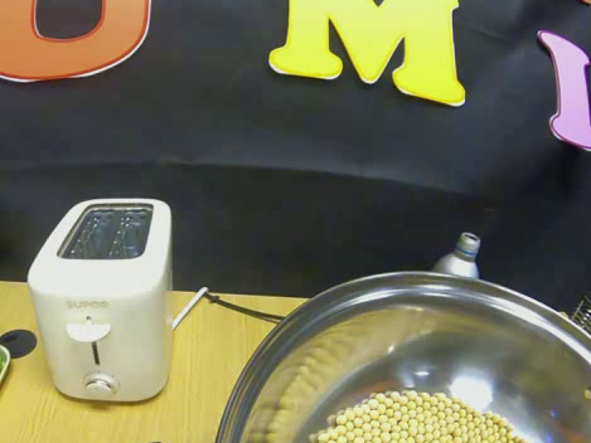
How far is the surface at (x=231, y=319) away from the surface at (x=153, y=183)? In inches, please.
Approximately 10.3 inches.
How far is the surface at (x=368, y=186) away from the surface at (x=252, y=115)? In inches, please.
Approximately 8.9 inches.
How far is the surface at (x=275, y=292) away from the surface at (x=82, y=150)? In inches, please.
Approximately 16.7 inches.
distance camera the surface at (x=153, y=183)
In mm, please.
It's roughly 587 millimeters from the lens.
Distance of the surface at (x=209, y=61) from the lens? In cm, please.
I'd estimate 55.7 centimeters.
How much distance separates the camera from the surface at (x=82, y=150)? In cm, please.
Looks like 53.3 centimeters.
